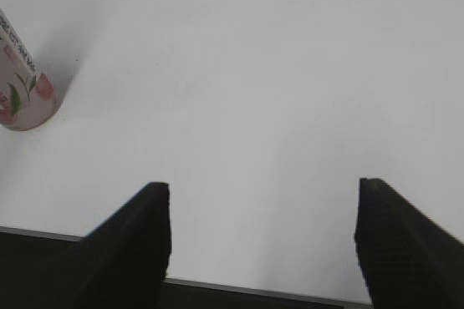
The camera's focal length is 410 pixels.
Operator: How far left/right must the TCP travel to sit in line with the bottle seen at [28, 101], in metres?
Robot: 0.224 metres left
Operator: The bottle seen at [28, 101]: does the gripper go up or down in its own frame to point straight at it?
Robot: down
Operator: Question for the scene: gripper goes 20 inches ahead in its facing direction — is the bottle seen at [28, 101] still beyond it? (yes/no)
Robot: no
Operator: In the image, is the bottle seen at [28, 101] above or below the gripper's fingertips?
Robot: above
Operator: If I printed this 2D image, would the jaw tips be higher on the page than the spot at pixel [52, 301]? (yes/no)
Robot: yes
